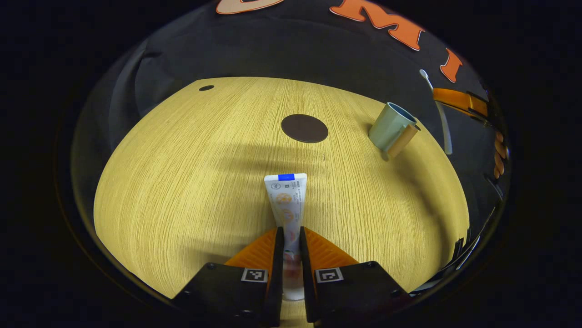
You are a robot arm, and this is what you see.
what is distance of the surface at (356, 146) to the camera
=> Its depth is about 0.272 meters.
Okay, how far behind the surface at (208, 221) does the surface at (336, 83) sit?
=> Roughly 0.307 meters.
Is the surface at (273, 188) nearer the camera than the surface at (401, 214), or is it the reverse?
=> Closer: the surface at (273, 188)
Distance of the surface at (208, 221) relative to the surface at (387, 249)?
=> approx 0.252 meters
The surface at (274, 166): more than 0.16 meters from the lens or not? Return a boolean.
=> true
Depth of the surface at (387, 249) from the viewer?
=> About 0.145 meters from the camera.
